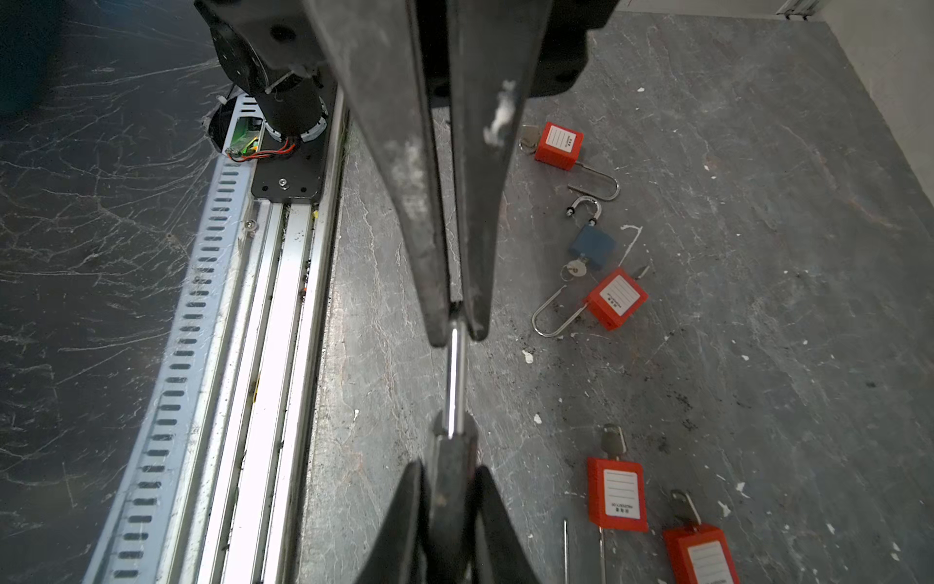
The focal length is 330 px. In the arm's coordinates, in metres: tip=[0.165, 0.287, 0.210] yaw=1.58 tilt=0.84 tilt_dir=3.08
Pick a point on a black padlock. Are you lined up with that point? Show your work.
Black padlock: pixel (451, 480)
Spot straight below the gripper: (426, 445)
Offset right in the image ≈ 0.000 m
Offset up in the image ≈ 0.003 m
Image right, in the arm's axes = (cos(yaw), sin(yaw)) = (cos(1.58), sin(1.58)) = (-0.009, 1.000)
Image up, in the arm's axes = (-sin(yaw), cos(yaw)) = (-1.000, -0.009)
Move = offset right × image right + offset up × image up = 0.000 × (-0.009, 1.000) + 0.003 × (-1.000, -0.009) = (-0.003, 0.000) m
New position = tip + move = (0.165, 0.287) + (-0.003, 0.000) = (0.162, 0.287) m
Distance to move = √((-0.003)² + 0.000²) = 0.003 m
Lined up (within 0.02 m)? 0.003 < 0.02, so yes
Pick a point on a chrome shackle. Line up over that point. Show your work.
Chrome shackle: pixel (456, 373)
Spot straight below the gripper: (426, 445)
Offset right in the image ≈ 0.001 m
Offset up in the image ≈ 0.025 m
Image right, in the arm's axes = (cos(yaw), sin(yaw)) = (cos(1.58), sin(1.58)) = (-0.009, 1.000)
Image up, in the arm's axes = (-sin(yaw), cos(yaw)) = (-1.000, -0.009)
Move = offset right × image right + offset up × image up = 0.001 × (-0.009, 1.000) + 0.025 × (-1.000, -0.009) = (-0.025, 0.001) m
New position = tip + move = (0.165, 0.287) + (-0.025, 0.001) = (0.140, 0.288) m
Distance to move = √((-0.025)² + 0.001²) = 0.025 m
Lined up to begin with (within 0.02 m)? 0.025 ≥ 0.02, so no
